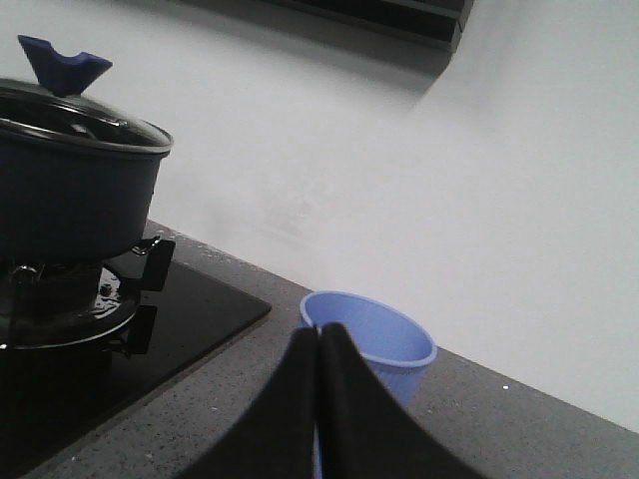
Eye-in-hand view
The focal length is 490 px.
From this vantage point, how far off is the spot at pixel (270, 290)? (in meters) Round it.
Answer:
0.56 m
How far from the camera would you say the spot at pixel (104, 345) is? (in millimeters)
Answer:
360 mm
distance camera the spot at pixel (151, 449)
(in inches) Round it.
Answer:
11 in
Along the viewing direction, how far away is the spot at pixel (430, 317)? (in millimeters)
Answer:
552 mm
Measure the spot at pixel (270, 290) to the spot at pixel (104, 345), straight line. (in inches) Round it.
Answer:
9 in
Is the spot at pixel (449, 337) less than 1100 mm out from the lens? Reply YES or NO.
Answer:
YES
